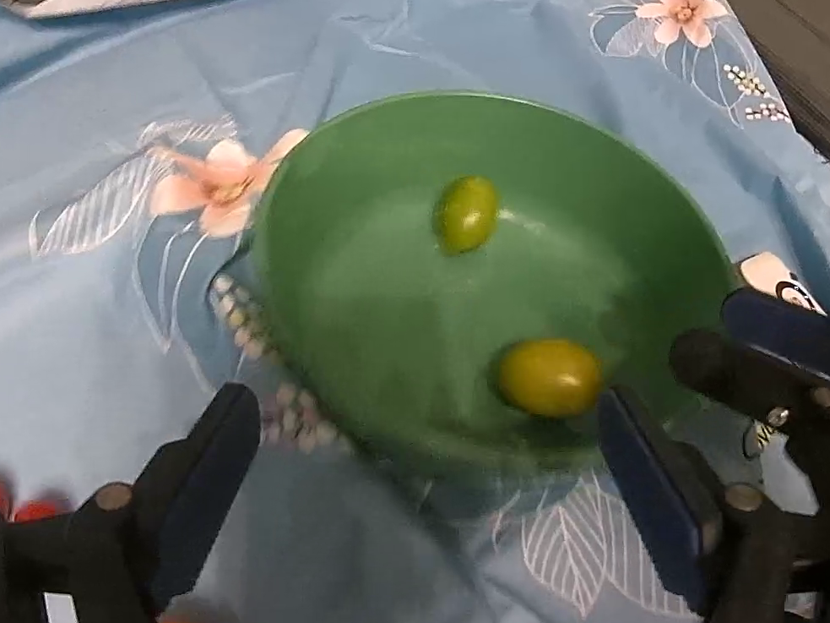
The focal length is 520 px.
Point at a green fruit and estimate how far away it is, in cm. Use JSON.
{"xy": [552, 379], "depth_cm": 21.6}
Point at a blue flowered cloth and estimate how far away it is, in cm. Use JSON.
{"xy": [3, 208], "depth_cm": 25.2}
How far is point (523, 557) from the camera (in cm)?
18.5
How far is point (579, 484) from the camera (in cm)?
21.0
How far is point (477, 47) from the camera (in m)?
0.475
